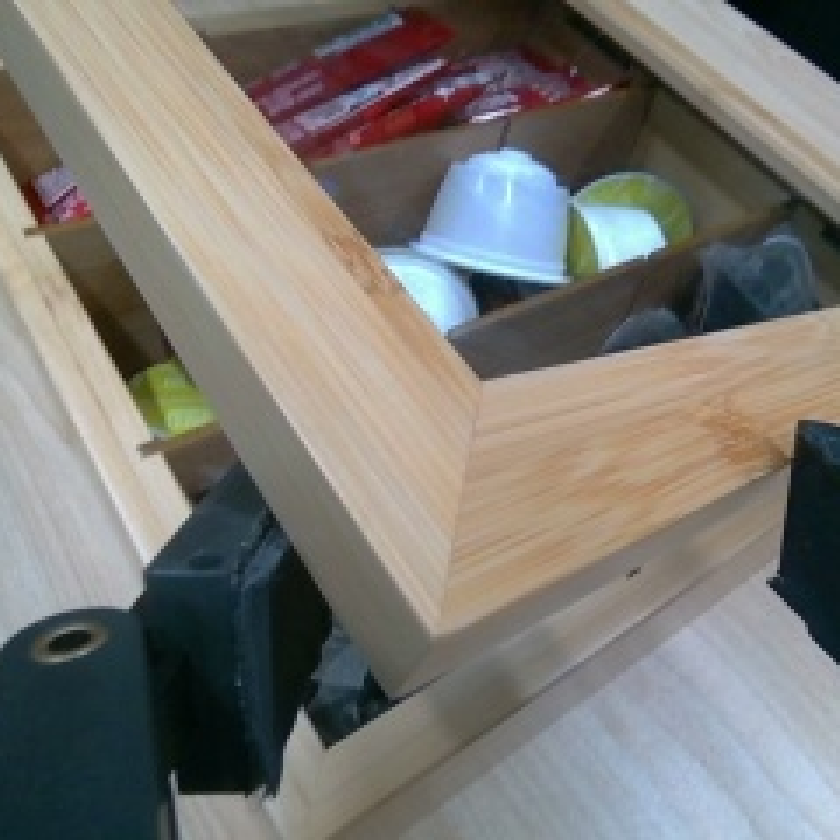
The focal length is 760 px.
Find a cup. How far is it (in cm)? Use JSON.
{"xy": [498, 215], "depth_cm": 22.0}
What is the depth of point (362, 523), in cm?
7.1
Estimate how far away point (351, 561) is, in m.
0.072
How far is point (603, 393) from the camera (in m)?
0.098
